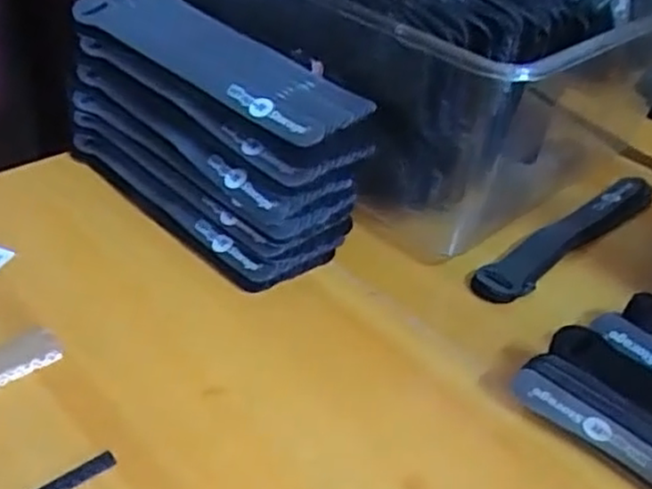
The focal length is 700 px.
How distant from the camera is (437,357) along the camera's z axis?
38.6 cm

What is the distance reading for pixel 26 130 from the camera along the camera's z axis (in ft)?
1.895

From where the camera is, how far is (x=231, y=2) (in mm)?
466

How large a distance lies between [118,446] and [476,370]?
18.7cm

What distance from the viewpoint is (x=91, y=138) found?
480 millimetres

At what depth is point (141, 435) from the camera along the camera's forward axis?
317 millimetres

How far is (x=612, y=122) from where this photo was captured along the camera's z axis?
0.641 meters

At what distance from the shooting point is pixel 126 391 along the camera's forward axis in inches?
13.25

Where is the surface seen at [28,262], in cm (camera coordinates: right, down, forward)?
(-17.0, 1.0, 40.4)

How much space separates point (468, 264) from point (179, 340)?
0.188m

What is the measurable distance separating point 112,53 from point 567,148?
365mm

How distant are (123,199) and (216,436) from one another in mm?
203

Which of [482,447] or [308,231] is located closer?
[482,447]

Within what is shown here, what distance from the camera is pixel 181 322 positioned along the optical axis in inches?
14.78

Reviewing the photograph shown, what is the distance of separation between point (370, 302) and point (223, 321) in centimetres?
8.9

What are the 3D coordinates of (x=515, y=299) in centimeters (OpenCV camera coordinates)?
(11.4, 3.3, 42.2)

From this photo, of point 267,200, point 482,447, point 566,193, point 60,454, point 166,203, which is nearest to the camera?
point 60,454

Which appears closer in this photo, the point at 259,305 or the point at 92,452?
the point at 92,452

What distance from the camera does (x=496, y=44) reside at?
37.5 cm

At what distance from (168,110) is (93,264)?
0.100 metres

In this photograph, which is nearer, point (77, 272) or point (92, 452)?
point (92, 452)

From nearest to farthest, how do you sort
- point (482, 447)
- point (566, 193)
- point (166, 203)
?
point (482, 447), point (166, 203), point (566, 193)

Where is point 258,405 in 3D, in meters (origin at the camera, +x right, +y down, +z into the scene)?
(-0.032, 0.077, 0.337)
